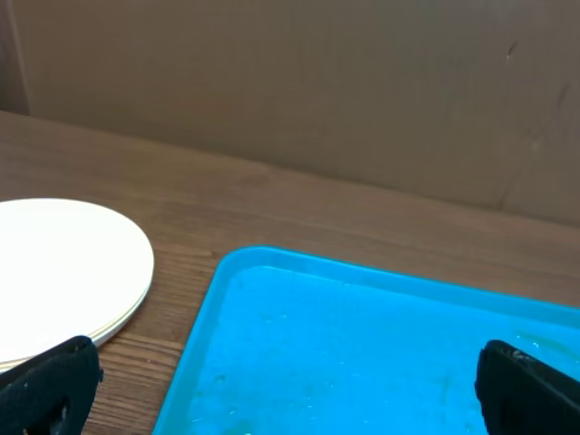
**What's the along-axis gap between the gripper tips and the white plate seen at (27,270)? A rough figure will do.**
202 mm in the pointing direction.

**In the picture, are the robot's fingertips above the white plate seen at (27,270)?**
No.

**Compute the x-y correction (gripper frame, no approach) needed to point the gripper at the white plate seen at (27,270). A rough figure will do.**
It's 218 mm left and 109 mm down in the gripper's frame.

